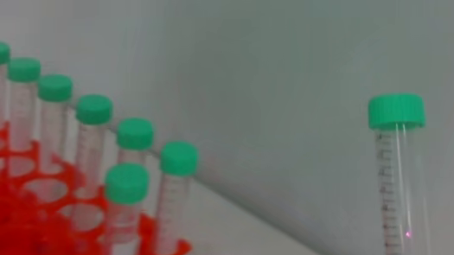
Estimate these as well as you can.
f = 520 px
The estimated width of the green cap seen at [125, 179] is 2.2 cm.
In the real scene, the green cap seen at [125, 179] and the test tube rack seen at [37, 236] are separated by 10.6 cm, point to point.
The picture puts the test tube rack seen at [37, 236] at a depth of 33.4 cm.
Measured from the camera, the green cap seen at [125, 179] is 27.5 cm away.
